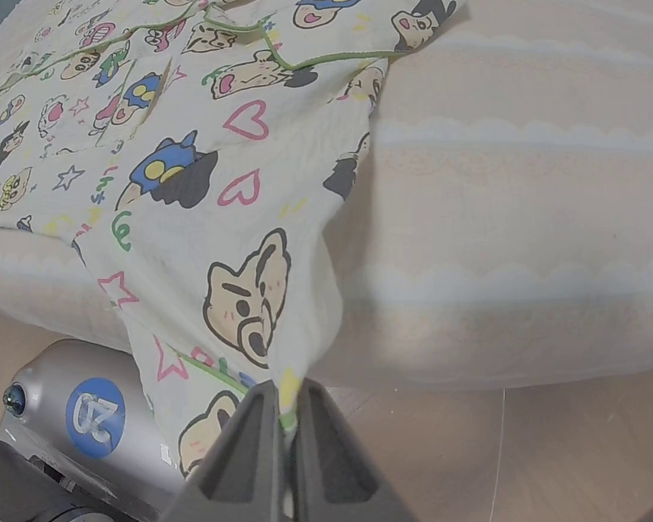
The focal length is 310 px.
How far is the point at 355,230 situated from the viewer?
5.24 inches

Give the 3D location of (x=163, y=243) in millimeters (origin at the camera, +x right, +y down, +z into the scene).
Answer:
(-70, -7, 121)

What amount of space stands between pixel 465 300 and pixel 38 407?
0.47 metres

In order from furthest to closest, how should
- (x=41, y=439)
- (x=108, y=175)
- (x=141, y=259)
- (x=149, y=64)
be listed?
(x=41, y=439) > (x=149, y=64) > (x=108, y=175) > (x=141, y=259)

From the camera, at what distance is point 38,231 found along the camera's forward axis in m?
0.14

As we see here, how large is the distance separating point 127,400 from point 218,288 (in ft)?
0.92

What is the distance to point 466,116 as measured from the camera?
145 mm

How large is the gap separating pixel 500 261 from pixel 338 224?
0.233 feet

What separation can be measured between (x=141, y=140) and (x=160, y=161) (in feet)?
0.11

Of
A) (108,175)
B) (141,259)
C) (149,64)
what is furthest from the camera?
(149,64)

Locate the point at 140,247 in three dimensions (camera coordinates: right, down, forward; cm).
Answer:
(-8.2, -0.5, 12.1)

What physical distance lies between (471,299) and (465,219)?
0.110 ft

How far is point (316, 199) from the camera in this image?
0.11 meters

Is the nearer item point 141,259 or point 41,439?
point 141,259

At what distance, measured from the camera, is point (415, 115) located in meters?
0.15

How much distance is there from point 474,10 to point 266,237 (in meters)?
0.22

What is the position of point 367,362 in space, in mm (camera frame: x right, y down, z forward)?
(19, 44, 135)

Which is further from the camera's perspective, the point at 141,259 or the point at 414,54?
the point at 414,54

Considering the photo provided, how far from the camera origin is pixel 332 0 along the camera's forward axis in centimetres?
15.1

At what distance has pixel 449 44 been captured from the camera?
16.1cm

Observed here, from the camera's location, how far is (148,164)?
5.63 inches

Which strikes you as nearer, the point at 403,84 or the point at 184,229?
the point at 184,229

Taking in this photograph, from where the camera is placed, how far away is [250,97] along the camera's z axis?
142mm
